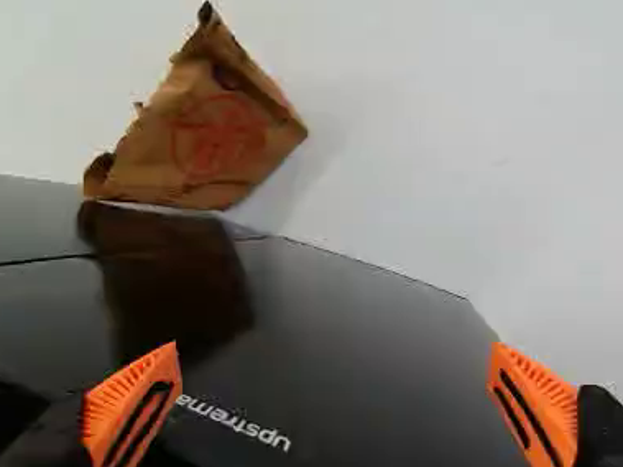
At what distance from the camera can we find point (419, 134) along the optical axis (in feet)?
2.913

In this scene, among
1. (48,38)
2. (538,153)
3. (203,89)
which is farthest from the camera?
(48,38)

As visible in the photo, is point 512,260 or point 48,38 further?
point 48,38

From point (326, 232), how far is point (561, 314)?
0.547m

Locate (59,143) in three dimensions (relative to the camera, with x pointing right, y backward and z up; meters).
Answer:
(-0.691, -1.138, 0.243)

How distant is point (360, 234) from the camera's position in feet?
3.019

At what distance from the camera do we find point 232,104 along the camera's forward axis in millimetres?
778

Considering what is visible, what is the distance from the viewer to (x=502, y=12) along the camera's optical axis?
0.845m

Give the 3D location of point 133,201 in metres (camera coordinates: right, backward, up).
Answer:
(-0.339, -0.780, 0.059)

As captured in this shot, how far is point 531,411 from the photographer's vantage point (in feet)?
0.437

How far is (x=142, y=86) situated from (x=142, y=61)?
0.060m

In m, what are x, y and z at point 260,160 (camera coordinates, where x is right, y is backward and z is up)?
(-0.115, -0.926, 0.165)

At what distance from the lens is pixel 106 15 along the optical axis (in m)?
1.093

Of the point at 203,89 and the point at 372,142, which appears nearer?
the point at 203,89

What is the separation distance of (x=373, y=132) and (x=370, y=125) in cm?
1.7

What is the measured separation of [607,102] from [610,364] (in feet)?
1.790

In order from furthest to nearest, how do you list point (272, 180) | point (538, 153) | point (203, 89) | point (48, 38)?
point (48, 38), point (272, 180), point (538, 153), point (203, 89)

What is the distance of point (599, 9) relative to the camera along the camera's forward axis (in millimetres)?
801

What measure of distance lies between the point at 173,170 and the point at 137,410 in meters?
0.711

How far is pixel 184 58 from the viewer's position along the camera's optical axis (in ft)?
2.254

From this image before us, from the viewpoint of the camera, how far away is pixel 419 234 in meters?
0.885

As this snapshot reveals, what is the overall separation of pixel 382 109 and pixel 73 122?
83.5 centimetres
